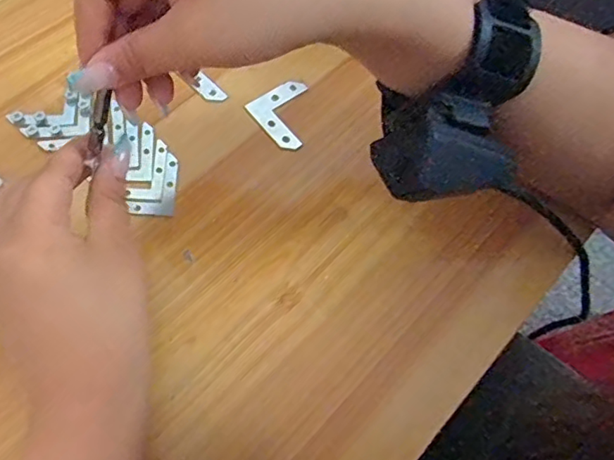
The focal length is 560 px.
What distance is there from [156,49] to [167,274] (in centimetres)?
13.8

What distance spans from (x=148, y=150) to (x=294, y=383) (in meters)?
0.16

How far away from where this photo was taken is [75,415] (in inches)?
8.53

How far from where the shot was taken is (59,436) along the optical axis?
8.52 inches

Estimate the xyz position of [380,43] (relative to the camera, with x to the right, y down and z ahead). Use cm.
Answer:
(2.8, -7.6, 22.8)

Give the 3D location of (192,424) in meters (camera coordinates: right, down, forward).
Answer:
(-0.056, 0.091, 0.273)

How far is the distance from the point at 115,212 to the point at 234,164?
0.11 metres

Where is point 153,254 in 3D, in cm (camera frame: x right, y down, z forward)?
(-8.7, 1.3, 30.7)

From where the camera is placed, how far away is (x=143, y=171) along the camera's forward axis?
0.33m

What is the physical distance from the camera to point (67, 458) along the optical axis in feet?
0.70

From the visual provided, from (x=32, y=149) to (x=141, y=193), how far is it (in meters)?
0.07

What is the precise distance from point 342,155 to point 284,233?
6.4cm

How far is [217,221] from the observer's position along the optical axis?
32.6 centimetres

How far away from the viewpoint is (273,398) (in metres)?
0.29

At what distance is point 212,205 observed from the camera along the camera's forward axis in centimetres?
32.9

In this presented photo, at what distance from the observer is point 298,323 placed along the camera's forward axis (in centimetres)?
30.8

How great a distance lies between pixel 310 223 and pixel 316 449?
120 millimetres

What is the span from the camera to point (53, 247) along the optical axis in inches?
8.53
